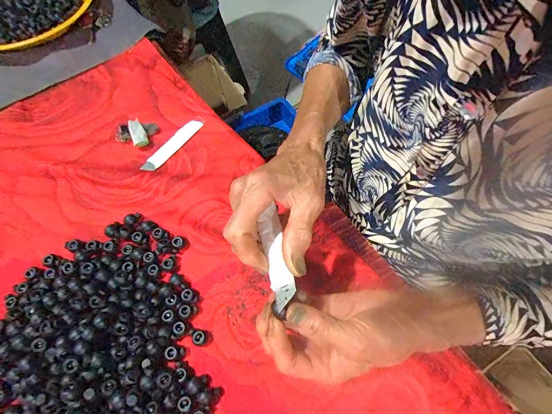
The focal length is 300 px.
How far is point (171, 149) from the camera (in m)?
0.412
